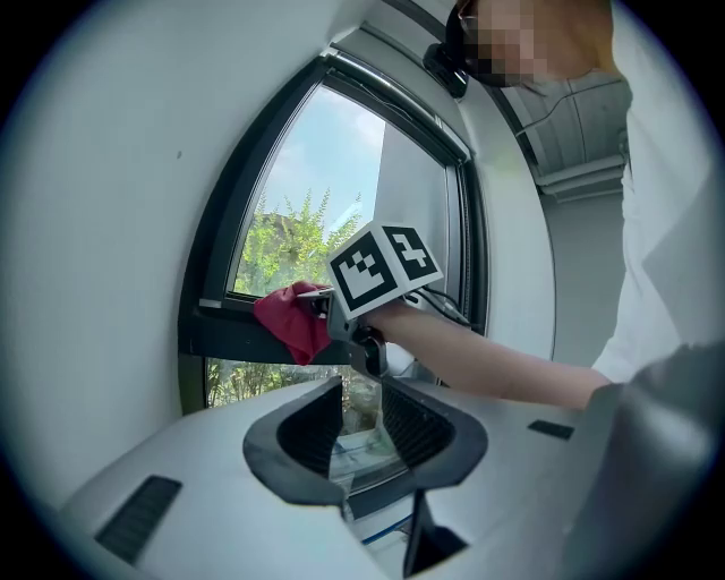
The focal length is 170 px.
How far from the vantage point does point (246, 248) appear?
292 millimetres

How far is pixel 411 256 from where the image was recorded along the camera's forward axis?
0.447ft

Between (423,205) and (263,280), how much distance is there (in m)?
0.608

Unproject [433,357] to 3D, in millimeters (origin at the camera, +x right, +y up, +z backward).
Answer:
(67, -59, -145)

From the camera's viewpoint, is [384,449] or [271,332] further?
[384,449]

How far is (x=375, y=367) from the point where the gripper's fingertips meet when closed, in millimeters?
81

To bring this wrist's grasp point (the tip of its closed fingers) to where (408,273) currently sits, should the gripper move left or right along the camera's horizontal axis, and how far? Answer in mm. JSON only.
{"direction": "right", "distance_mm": 28}

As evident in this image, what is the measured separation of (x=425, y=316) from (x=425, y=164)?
0.785m

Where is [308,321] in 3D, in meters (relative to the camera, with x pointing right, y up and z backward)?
(-0.077, -0.042, -0.246)

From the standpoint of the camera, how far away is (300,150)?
0.345 m

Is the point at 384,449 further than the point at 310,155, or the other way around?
the point at 384,449

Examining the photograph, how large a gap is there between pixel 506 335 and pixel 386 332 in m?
0.548

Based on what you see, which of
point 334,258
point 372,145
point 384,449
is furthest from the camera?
point 384,449

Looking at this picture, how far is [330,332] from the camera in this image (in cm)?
17.2

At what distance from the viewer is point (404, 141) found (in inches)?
21.98

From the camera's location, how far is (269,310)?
0.222 m

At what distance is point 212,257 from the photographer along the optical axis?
0.192 m

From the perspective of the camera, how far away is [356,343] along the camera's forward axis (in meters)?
0.171

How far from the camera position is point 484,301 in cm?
52.2

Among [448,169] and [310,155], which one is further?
[448,169]

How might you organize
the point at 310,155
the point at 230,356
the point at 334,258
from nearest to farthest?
the point at 334,258, the point at 230,356, the point at 310,155

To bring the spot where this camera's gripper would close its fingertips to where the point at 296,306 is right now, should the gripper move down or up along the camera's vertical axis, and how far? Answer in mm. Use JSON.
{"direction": "up", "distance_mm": 33}

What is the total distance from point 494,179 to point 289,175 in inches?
30.67

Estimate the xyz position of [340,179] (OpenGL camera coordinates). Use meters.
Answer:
(-0.054, 0.305, -0.410)

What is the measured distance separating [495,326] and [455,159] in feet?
2.385

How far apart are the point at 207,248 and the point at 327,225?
0.265 meters

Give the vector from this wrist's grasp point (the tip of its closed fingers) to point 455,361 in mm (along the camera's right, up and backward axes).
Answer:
(77, -8, -26)
